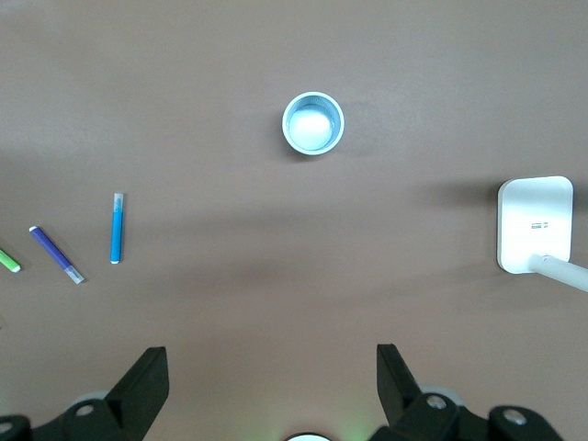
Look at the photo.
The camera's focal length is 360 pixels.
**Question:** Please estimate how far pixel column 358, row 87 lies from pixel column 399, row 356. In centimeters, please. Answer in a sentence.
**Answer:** Going straight from pixel column 358, row 87 to pixel column 399, row 356 covers 54.5 cm.

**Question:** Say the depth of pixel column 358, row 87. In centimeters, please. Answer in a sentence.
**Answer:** The camera sees pixel column 358, row 87 at a depth of 59.7 cm.

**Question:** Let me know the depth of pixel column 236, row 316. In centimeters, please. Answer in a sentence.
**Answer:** From the viewpoint of this photo, pixel column 236, row 316 is 67.6 cm away.

